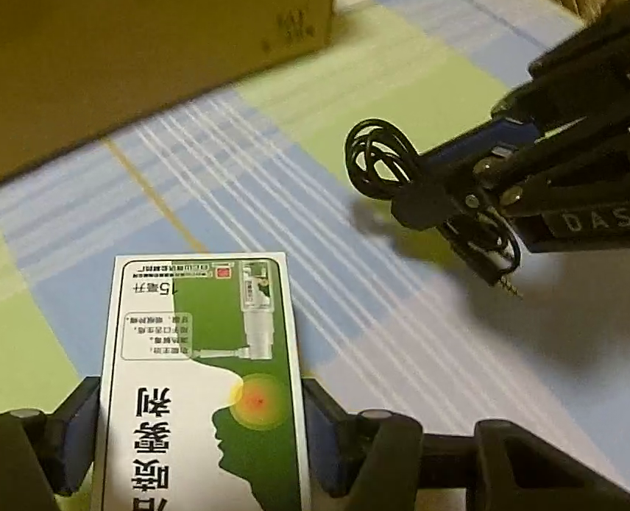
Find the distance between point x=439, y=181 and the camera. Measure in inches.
~7.6 inches
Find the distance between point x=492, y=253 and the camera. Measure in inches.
~8.8 inches
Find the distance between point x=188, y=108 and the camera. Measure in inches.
~11.1 inches
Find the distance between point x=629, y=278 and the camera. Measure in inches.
~10.0 inches
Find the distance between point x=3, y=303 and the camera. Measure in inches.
~8.0 inches
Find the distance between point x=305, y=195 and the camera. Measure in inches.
~10.1 inches
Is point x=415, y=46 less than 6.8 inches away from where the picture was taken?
no
